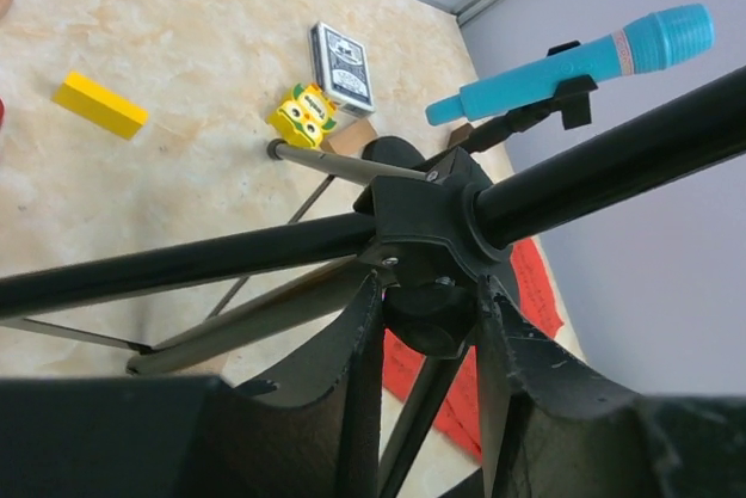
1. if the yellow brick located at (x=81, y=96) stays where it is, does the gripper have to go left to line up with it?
yes
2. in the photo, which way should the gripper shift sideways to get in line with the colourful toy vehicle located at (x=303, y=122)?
left
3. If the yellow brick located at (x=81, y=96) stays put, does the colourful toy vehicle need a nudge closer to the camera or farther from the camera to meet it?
closer
